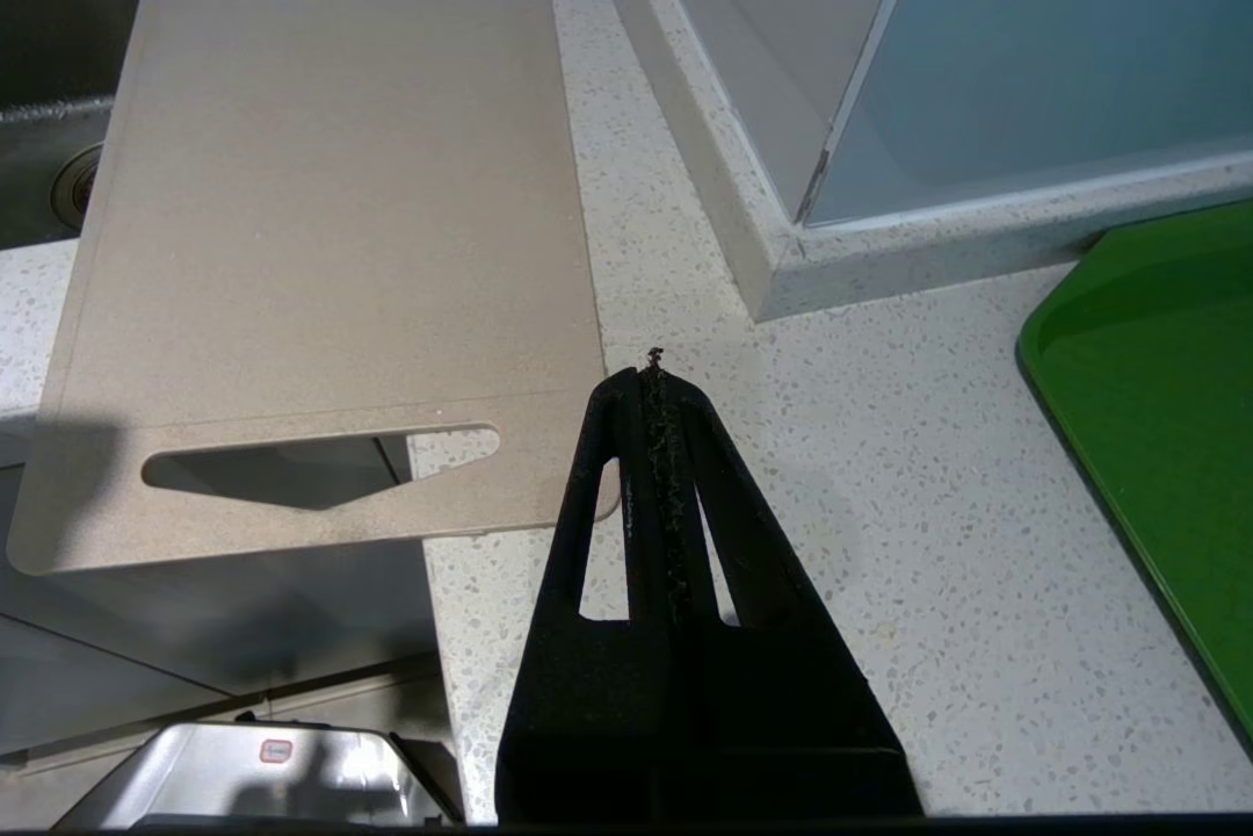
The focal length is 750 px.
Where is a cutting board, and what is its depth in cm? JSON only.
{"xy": [318, 290], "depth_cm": 35.6}
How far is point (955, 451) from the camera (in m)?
0.330
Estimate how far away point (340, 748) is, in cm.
80.7
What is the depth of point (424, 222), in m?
0.375
